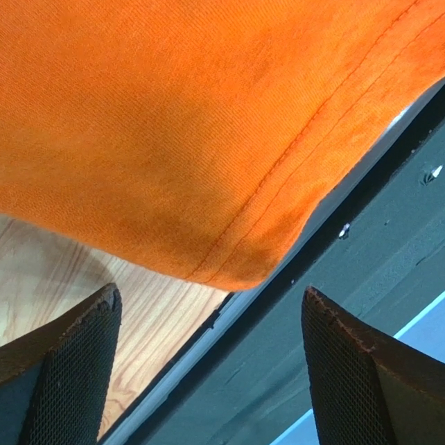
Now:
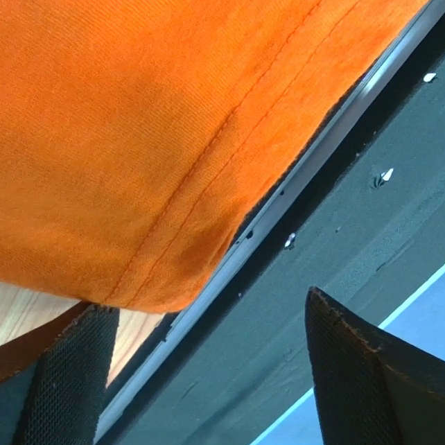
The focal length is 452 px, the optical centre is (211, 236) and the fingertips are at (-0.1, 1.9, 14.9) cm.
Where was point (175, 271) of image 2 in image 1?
[256, 250]
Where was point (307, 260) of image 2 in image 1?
[356, 251]
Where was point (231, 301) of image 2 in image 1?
[284, 288]
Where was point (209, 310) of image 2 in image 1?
[259, 298]
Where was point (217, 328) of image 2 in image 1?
[268, 314]
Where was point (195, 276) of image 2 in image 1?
[272, 256]
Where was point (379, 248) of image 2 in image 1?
[420, 243]
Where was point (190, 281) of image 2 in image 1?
[267, 260]
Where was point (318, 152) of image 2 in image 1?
[378, 147]
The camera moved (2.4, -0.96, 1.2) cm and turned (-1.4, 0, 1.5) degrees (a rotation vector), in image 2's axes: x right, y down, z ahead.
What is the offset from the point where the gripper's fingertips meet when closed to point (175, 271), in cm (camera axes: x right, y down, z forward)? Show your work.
In image 1: (256, 250)
Lens distortion: small
Corrected for the turn = (256, 250) rotated by (1.4, 0, -1.5) degrees = (256, 238)
Parallax in x = 256 − 175 = 81 px
Pixels from centre = 256 − 211 = 45 px
Depth = (focal length × move right − pixels from centre × move ahead) ÷ parallax = (452 × 2.4 − 45 × 1.2) ÷ 81 = (1084.8 − 54) ÷ 81 = 1030.8 ÷ 81 = 12.7 cm
Right of the camera = (x − centre x) × depth ÷ focal length = (175 − 211) × 12.7 ÷ 452 = -1.0 cm
Down from the camera = (y − centre y) × depth ÷ focal length = (271 − 236) × 12.7 ÷ 452 = 1.0 cm
Offset = (right, down, depth) − fingertips = (-1.0, 1.0, 12.7) − (-0.1, 1.9, 14.9) = (-0.9, -0.9, -2.2) cm
Would the fingertips close on that exact spot? no
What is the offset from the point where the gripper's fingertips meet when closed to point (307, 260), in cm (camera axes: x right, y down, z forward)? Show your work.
In image 1: (356, 251)
Lens distortion: small
Corrected for the turn = (356, 251) rotated by (1.4, 0, -1.5) degrees = (356, 236)
Parallax in x = 356 − 307 = 49 px
Pixels from centre = 356 − 211 = 145 px
Depth = (focal length × move right − pixels from centre × move ahead) ÷ parallax = (452 × 2.4 − 145 × 1.2) ÷ 49 = (1084.8 − 174) ÷ 49 = 910.8 ÷ 49 = 18.6 cm
Right of the camera = (x − centre x) × depth ÷ focal length = (307 − 211) × 18.6 ÷ 452 = 4.0 cm
Down from the camera = (y − centre y) × depth ÷ focal length = (260 − 236) × 18.6 ÷ 452 = 1.0 cm
Offset = (right, down, depth) − fingertips = (4.0, 1.0, 18.6) − (-0.1, 1.9, 14.9) = (4.1, -0.9, 3.7) cm
Would the fingertips close on that exact spot? no
